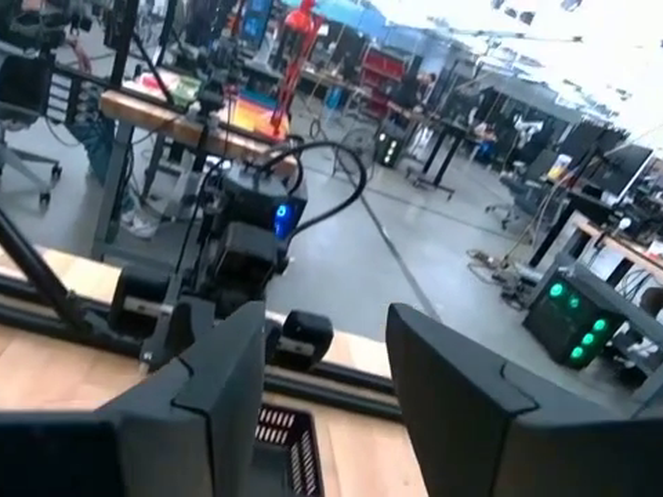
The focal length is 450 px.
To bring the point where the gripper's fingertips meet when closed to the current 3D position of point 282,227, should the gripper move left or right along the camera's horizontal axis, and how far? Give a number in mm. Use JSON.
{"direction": "left", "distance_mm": 48}

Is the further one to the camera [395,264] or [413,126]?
[413,126]

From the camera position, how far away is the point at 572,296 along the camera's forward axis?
336.0cm

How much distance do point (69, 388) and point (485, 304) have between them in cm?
344.8

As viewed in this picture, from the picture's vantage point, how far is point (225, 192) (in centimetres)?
41.7

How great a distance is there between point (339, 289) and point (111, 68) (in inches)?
69.28

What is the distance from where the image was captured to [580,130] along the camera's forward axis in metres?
4.392

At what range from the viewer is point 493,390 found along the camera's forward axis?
0.221 ft

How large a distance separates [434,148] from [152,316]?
5033mm

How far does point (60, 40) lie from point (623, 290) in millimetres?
3913

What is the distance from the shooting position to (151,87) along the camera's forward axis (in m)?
1.789

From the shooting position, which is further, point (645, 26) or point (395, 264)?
point (645, 26)

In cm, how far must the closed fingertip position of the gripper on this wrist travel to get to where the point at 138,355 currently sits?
51.5

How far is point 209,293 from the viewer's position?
0.370 meters

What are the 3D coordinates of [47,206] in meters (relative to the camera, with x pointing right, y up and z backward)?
(-1.464, 0.218, -2.179)

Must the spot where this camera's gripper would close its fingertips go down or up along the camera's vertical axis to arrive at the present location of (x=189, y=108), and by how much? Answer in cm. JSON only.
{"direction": "up", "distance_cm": 54.7}

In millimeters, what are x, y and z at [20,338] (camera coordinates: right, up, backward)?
(-369, -108, -497)

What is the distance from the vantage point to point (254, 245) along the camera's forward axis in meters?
0.381

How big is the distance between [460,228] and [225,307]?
5.097 meters

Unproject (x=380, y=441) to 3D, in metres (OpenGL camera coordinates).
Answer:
(0.065, -0.259, -0.610)

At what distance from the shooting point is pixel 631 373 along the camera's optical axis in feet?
11.694

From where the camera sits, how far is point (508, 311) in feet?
12.026

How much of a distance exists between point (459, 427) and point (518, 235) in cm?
528.3

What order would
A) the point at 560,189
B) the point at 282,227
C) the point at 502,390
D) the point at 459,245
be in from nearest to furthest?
1. the point at 502,390
2. the point at 282,227
3. the point at 560,189
4. the point at 459,245

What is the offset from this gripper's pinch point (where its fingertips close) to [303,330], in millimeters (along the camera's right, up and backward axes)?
(-27, -57, -300)

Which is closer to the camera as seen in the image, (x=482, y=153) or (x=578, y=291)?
(x=578, y=291)

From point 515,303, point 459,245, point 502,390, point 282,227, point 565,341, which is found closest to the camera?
point 502,390
